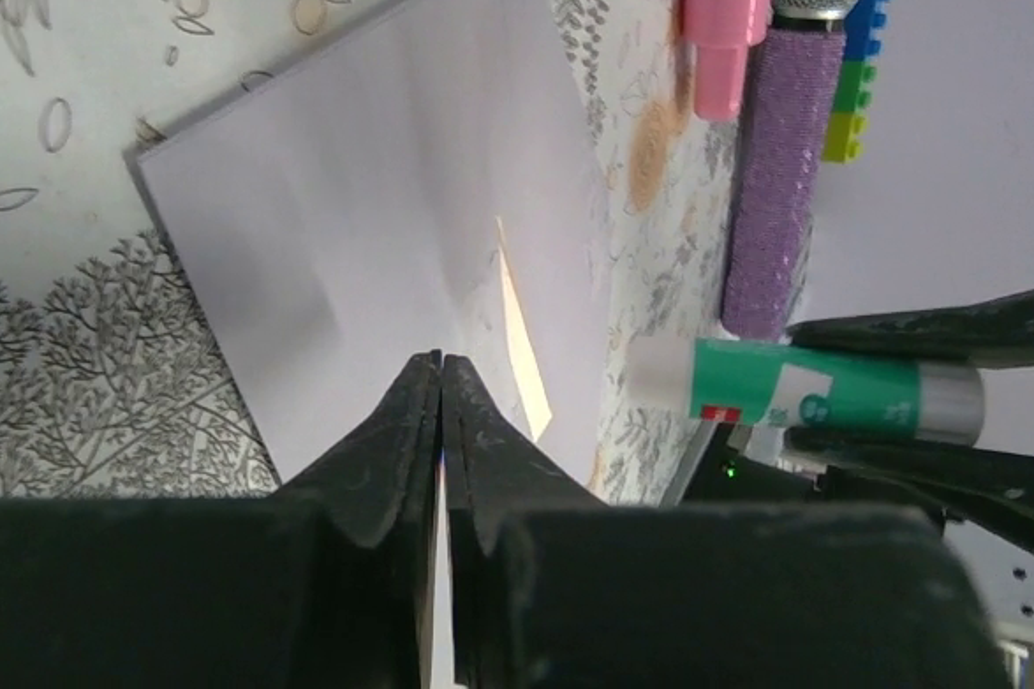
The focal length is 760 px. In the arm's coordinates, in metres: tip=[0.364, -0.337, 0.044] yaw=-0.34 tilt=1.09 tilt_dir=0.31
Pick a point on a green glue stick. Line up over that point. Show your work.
Green glue stick: at (740, 381)
Going straight down, the gripper lands at: (335, 340)
Gap right in the image: about 0.053 m
Gap up in the image: about -0.012 m
Image right, in the arm's axes = (cos(yaw), sin(yaw)) = (cos(-0.34), sin(-0.34)) = (0.943, -0.333)
Image up, in the arm's axes = (-sin(yaw), cos(yaw)) = (0.333, 0.943)
Move = gap right * image right + gap up * image up = 0.053 * (0.943, -0.333) + (-0.012) * (0.333, 0.943) = (0.046, -0.029) m
New position = tip + move = (0.364, -0.337) + (0.046, -0.029) = (0.410, -0.366) m
Distance to move = sqrt(0.046^2 + (-0.029)^2) = 0.054 m
Lined up already (within 0.02 m)? 0.054 >= 0.02, so no
